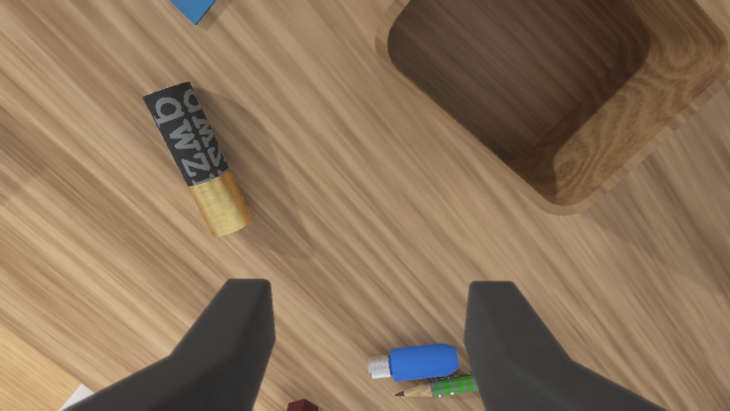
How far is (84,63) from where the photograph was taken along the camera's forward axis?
19.0 centimetres

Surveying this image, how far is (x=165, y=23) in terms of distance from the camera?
0.601 ft

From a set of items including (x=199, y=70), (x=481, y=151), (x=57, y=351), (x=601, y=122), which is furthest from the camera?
(x=57, y=351)

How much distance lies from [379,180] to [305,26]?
0.257ft

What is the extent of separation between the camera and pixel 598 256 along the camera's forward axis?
221 millimetres

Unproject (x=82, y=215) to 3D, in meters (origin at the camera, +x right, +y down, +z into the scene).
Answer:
(-0.148, 0.005, 0.218)

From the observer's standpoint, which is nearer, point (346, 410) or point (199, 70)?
point (199, 70)

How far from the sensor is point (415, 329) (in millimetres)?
241

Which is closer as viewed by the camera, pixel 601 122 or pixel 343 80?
pixel 601 122

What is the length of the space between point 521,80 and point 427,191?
6.7cm

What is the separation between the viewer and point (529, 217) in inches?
8.41

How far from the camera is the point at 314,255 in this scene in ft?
0.735

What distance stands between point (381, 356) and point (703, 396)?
201 mm

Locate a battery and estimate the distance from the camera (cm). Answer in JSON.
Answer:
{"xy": [199, 158], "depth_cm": 18.5}

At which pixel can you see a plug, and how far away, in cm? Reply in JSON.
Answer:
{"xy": [415, 362], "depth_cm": 23.0}

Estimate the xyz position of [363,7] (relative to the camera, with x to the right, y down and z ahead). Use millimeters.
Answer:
(-1, -85, 179)

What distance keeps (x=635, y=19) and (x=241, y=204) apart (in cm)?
18.0

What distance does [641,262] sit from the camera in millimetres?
222

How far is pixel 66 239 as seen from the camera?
0.224 m
